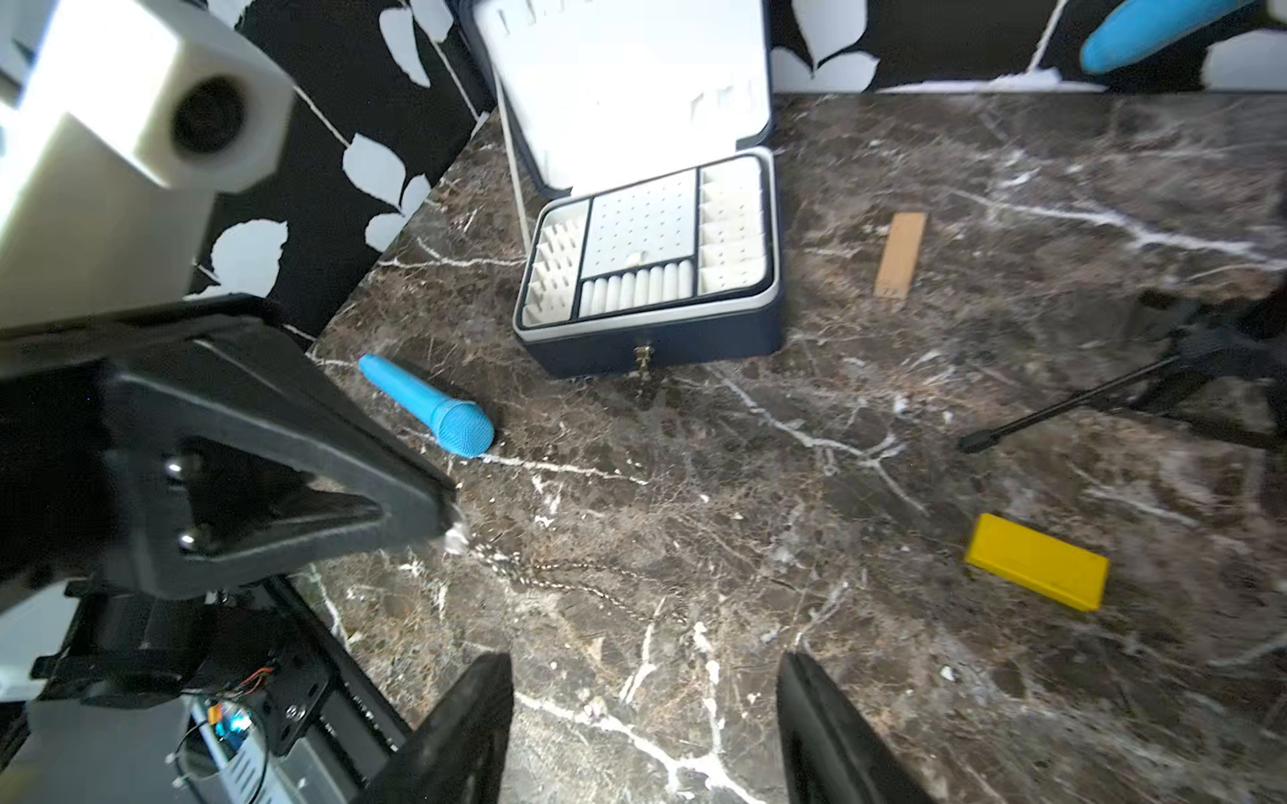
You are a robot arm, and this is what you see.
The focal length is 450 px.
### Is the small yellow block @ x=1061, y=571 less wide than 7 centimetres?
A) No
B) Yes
B

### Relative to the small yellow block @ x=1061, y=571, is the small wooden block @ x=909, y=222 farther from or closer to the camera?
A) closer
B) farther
B

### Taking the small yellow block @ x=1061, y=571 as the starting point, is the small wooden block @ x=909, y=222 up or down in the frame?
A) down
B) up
B

